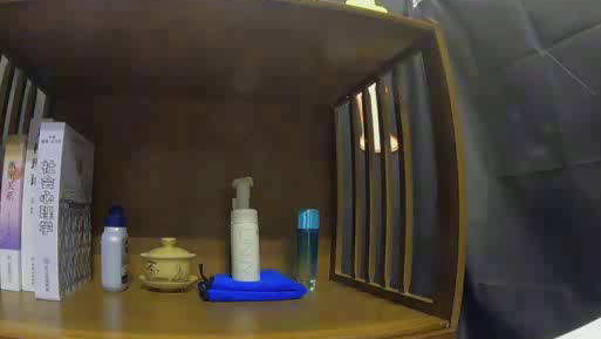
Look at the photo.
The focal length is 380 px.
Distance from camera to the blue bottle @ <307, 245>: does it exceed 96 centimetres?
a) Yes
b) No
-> b) No
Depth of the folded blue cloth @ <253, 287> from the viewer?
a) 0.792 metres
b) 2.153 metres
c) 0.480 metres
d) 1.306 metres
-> c) 0.480 metres
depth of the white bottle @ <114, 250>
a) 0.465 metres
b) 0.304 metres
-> a) 0.465 metres
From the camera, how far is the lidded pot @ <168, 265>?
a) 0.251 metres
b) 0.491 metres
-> b) 0.491 metres
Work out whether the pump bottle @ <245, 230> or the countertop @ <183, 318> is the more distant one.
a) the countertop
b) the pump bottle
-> b) the pump bottle
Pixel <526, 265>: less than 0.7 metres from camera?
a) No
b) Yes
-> a) No
